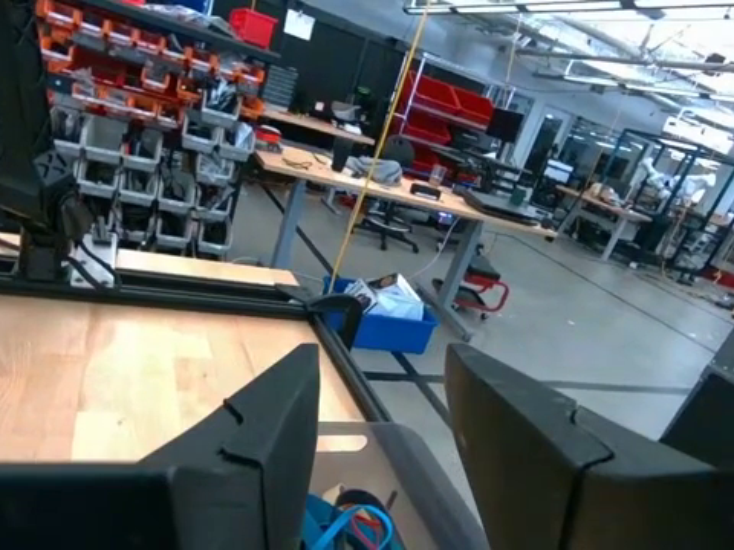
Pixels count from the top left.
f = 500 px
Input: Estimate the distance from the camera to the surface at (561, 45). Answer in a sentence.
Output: That's 5.32 m.
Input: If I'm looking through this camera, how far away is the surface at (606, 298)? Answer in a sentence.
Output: Its depth is about 4.86 m.
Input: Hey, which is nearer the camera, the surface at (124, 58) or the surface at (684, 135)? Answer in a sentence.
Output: The surface at (124, 58) is in front.
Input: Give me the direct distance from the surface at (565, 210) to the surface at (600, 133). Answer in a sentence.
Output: I get 0.96 m.
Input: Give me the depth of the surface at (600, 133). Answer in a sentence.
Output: The depth is 5.65 m.
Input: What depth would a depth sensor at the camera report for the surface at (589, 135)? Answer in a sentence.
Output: It's about 5.64 m away.
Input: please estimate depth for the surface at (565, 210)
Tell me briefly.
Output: Roughly 6.17 m.
